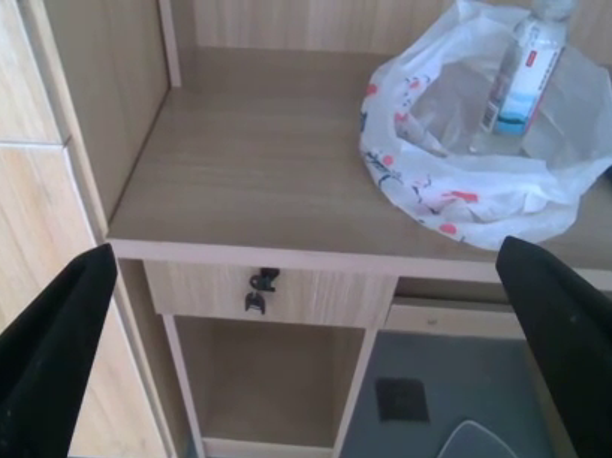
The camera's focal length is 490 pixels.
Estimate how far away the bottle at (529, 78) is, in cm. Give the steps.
True size: about 5.0 cm
Edges: (501, 67), (545, 85)
Size in pixels = sqrt((545 - 501)^2 + (85 - 67)^2) = 48 px
Depth = focal length * true size / size in pixels = 490 * 5.0 / 48 = 51.0 cm
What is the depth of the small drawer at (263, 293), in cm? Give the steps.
True size: about 28.6 cm
Edges: (150, 286), (389, 302)
Size in pixels = sqrt((389 - 150)^2 + (302 - 286)^2) = 240 px
Depth = focal length * true size / size in pixels = 490 * 28.6 / 240 = 58.4 cm
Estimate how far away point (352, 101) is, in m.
0.694
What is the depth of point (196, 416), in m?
0.881
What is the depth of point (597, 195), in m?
0.574
